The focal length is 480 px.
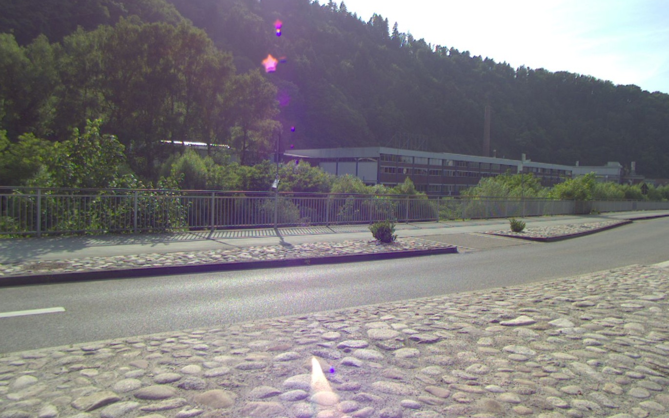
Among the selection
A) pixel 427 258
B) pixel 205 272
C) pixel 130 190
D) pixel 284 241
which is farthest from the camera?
pixel 130 190

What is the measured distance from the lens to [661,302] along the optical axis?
19.8 ft

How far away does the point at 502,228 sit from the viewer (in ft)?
60.9

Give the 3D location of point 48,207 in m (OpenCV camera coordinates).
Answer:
(-7.81, -0.05, 12.58)

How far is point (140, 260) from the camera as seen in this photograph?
8.65 meters

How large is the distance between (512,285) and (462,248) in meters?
6.21

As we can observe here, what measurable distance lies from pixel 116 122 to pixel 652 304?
7884 cm

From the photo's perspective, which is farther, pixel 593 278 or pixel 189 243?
pixel 189 243

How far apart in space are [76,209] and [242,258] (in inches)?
216

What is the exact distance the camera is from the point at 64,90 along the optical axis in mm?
68747

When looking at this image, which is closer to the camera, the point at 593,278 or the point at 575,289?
the point at 575,289

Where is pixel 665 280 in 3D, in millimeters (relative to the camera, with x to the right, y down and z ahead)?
(4919, 1022, 7586)

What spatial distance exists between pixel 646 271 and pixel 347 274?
492 centimetres

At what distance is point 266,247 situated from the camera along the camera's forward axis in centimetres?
1092

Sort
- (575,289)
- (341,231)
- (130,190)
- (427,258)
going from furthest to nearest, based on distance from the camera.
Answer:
1. (341,231)
2. (130,190)
3. (427,258)
4. (575,289)

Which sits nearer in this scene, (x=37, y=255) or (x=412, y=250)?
(x=37, y=255)

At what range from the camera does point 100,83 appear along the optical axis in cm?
6850

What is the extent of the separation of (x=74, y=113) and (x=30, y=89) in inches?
339

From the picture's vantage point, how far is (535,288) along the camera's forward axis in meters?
6.66

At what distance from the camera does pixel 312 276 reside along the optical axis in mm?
8444

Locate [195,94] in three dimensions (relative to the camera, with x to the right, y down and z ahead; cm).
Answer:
(-2277, -1795, 7641)

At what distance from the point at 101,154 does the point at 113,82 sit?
2411 inches

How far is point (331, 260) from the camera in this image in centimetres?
1028
